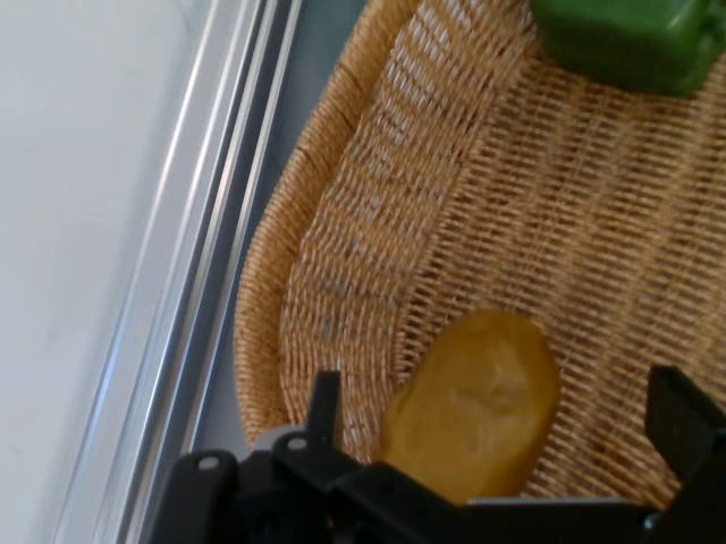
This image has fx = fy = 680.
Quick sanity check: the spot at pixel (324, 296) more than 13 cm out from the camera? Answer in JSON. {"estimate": true}
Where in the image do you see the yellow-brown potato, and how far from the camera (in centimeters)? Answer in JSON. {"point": [482, 391], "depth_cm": 25.7}
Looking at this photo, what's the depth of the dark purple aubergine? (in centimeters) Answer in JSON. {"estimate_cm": null}
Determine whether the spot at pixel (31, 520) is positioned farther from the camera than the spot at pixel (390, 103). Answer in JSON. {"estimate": true}
